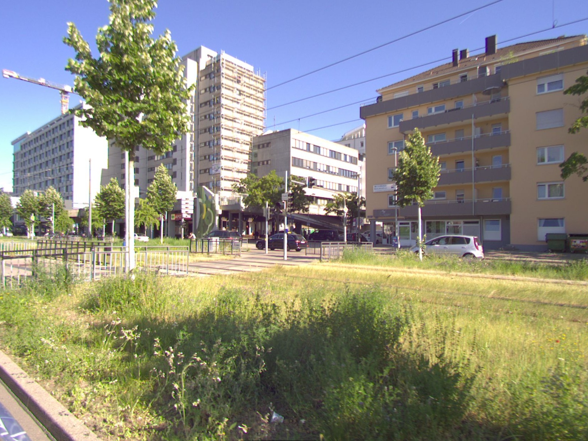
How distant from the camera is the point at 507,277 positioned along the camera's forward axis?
11.5m

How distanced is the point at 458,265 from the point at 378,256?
4581 millimetres

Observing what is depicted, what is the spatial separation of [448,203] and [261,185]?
24.6 m

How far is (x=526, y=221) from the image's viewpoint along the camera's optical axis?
100.0 ft

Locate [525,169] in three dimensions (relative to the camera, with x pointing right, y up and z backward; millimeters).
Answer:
(18757, 4017, -30553)

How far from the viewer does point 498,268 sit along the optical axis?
45.6 feet

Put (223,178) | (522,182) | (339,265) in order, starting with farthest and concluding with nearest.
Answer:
(223,178)
(522,182)
(339,265)

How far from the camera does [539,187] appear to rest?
1191 inches

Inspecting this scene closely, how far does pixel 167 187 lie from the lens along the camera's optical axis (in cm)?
2904

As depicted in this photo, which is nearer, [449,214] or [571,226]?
[571,226]

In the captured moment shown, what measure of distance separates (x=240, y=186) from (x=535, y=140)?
42603 mm

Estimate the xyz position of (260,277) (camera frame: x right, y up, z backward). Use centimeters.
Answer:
(-101, -161, -1063)

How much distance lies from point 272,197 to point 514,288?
42.0m

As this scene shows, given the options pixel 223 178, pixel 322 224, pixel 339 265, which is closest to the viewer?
pixel 339 265

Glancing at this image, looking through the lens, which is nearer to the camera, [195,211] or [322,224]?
[195,211]

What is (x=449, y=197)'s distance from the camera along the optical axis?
35457 millimetres

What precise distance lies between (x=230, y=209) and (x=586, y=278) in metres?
44.2

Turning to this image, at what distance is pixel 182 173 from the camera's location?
250ft

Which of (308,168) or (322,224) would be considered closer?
(322,224)

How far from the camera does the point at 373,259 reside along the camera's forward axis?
16597 millimetres

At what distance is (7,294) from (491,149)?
35.5 metres

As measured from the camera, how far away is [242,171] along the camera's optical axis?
76.1 meters

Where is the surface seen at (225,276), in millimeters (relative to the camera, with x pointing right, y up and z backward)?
(-2161, -1678, -11316)
